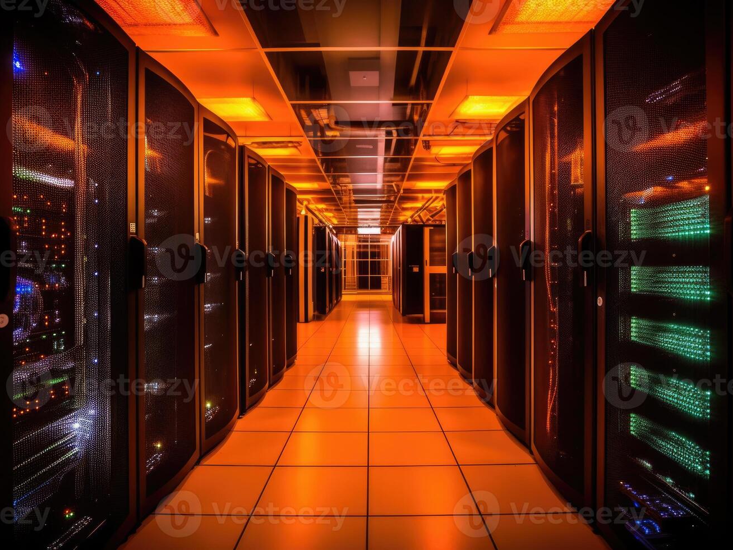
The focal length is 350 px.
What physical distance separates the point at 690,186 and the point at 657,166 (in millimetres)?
147

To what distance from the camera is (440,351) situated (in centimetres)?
488

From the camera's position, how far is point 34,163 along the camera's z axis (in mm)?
1025

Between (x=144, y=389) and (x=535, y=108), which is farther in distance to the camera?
(x=535, y=108)

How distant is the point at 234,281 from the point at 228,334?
378 mm

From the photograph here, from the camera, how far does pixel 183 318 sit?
185 cm

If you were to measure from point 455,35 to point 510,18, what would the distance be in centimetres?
42

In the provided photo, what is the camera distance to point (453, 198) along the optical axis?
3931 millimetres

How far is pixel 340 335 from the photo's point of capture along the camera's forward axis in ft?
20.0

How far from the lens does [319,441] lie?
2.26 m

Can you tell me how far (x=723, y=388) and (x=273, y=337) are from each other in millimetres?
3166

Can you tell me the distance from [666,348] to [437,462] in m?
1.33

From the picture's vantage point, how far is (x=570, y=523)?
4.99 ft

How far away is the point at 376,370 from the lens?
3.94 meters

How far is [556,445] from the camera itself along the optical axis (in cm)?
174

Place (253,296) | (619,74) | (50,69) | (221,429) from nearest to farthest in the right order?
(50,69) < (619,74) < (221,429) < (253,296)

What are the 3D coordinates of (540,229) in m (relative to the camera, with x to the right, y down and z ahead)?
(0.94, -0.25, 1.90)

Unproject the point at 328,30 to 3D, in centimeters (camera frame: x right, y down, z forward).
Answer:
(-32, -207, 295)

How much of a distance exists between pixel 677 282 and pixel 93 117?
2060 millimetres

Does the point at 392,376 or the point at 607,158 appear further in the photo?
the point at 392,376

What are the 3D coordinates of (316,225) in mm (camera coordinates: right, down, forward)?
(-1285, -1277, 8975)

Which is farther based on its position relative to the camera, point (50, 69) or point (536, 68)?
point (536, 68)

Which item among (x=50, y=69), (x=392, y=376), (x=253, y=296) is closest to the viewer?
(x=50, y=69)
